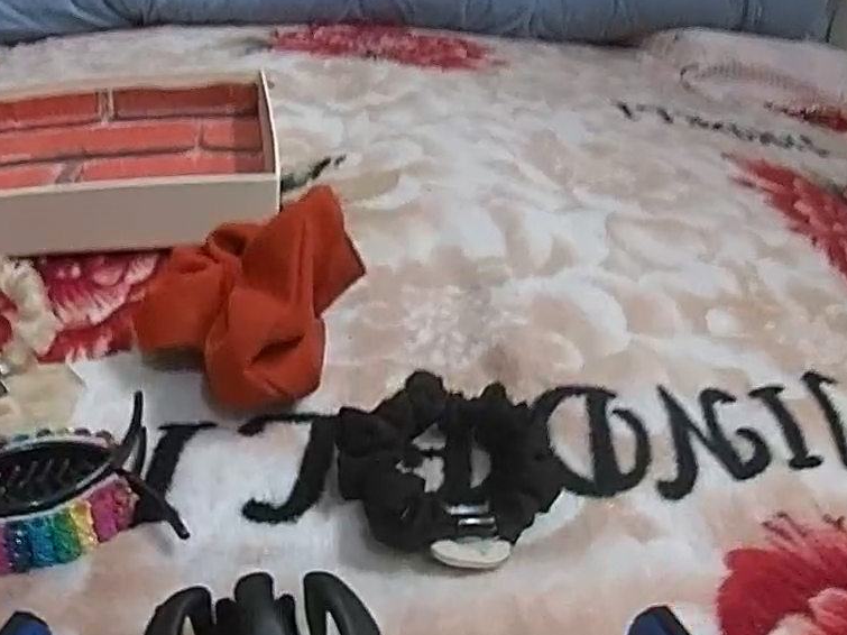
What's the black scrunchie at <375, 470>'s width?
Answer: About 6.3 cm.
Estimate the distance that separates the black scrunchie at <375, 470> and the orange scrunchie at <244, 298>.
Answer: About 6.3 cm.
